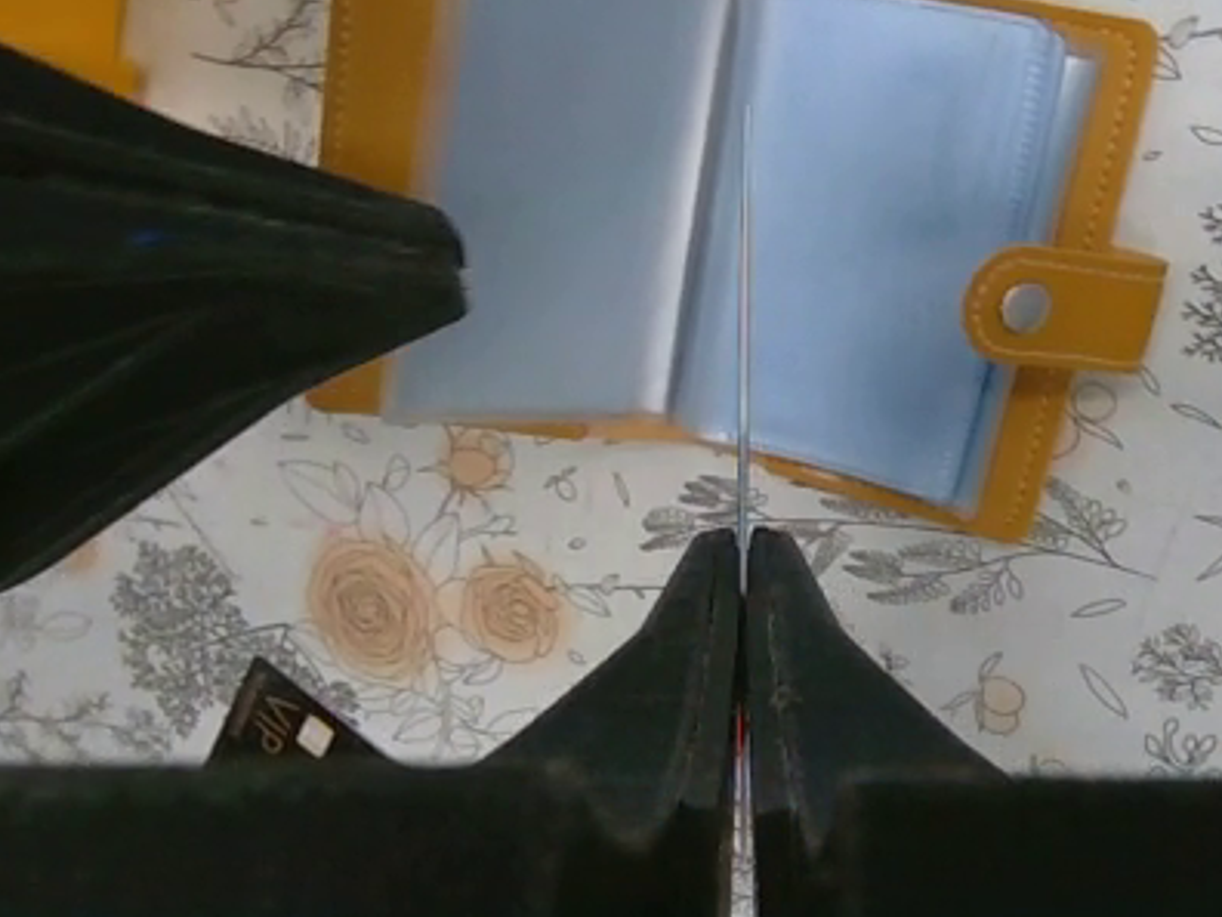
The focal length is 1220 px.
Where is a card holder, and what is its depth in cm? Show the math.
Location: (1075, 66)
Endpoints: (324, 139), (1158, 295)
Size in the image = √((1158 - 324)² + (295 - 139)²) = 848 px
Physical size ≈ 15.7 cm
Depth = focal length × physical size / size in the image = 1220 × 15.7 / 848 = 22.6 cm
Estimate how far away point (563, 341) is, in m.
0.243
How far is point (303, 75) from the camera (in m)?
0.284
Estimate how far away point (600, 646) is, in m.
0.294
